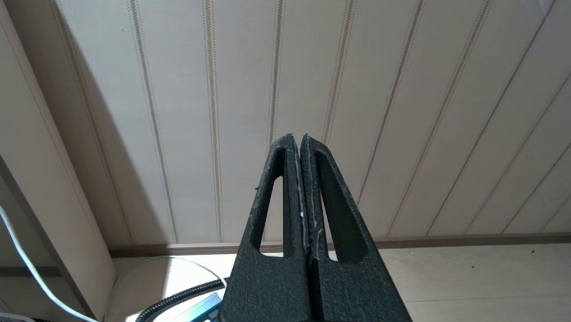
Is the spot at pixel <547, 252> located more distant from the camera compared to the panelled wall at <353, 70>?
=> Yes.
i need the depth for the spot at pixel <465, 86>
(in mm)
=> Looks like 817 mm.
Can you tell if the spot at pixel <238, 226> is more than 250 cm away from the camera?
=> No.
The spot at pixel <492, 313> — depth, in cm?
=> 108.8 cm from the camera.
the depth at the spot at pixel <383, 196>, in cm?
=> 106.2 cm from the camera.
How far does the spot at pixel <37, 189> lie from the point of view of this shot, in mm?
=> Estimated at 657 mm.
